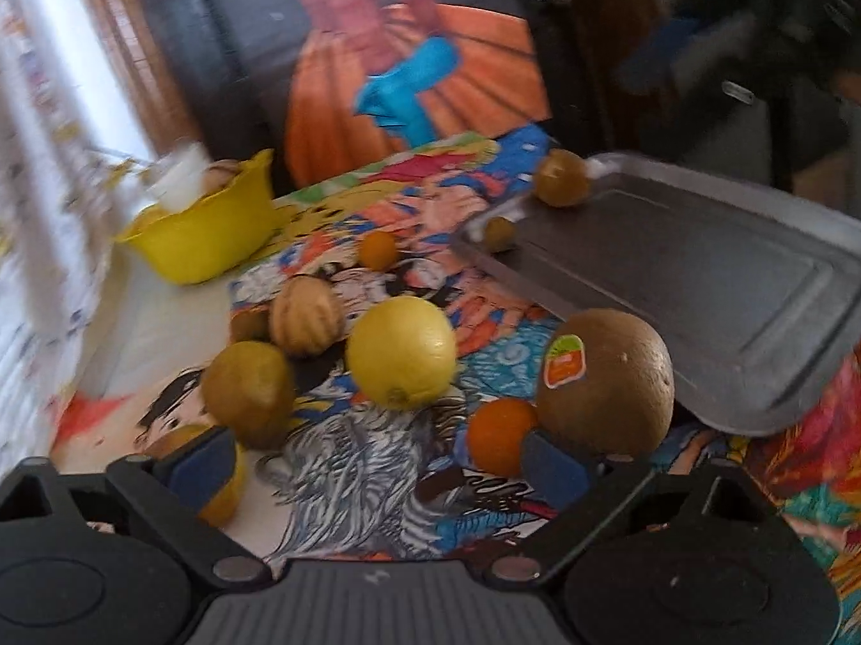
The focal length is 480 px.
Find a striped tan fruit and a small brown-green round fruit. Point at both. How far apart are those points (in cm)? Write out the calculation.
Striped tan fruit: pixel (307, 315), depth ≈ 30.1 cm
Small brown-green round fruit: pixel (250, 381), depth ≈ 24.0 cm
Gap in the image plane ≈ 4.1 cm
Depth gap = 30.1 - 24.0 = 6.1 cm
Total distance = √(gap in the image plane² + depth gap²) = √(4.1² + 6.1²) = 7.3 cm
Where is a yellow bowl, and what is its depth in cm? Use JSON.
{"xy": [190, 246], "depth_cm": 48.9}
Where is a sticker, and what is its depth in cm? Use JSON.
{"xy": [566, 356], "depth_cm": 16.3}
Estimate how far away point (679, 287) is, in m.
0.235
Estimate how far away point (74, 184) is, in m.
0.420
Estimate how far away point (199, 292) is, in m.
0.519
